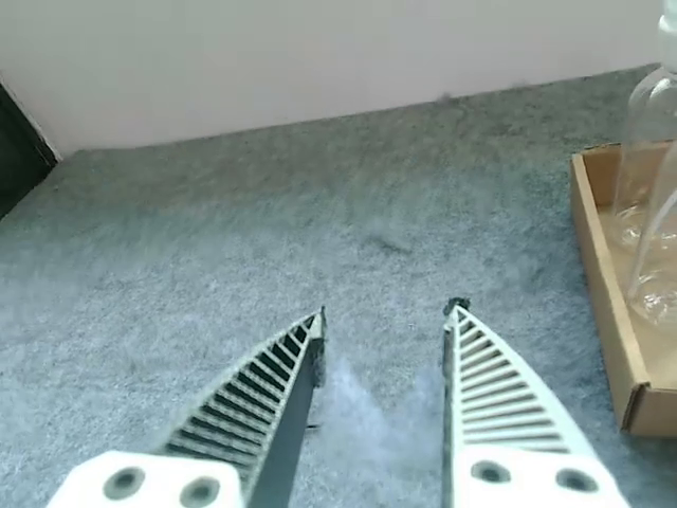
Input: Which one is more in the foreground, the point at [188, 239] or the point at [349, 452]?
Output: point at [349, 452]
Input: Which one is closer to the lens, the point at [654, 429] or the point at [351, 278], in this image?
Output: point at [654, 429]
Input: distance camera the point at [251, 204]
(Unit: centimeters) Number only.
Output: 40.2
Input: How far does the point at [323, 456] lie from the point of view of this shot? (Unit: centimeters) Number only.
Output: 23.2
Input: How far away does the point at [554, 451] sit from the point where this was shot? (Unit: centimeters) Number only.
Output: 8.1
